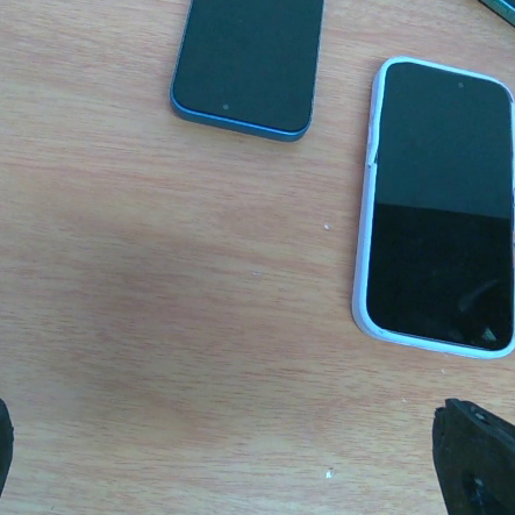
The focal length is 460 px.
Prompt: Does the case at (x=369, y=327) lie within pixel columns 0 to width / 2?
(A) yes
(B) no
Response: (B)

Prompt: Suppose the phone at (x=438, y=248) were carried across to the other side of the gripper. Would the gripper then be to the right of it, as the camera sees it?
(A) no
(B) yes
Response: (B)

Prompt: If the arm reached for the image centre instead of the phone, which way would it be off from the phone, right or left?
(A) left
(B) right
Response: (A)

Prompt: To move the case at (x=369, y=327) toward the frame edge it is already nearest, should the wrist yaw left or right?
(A) left
(B) right
Response: (A)

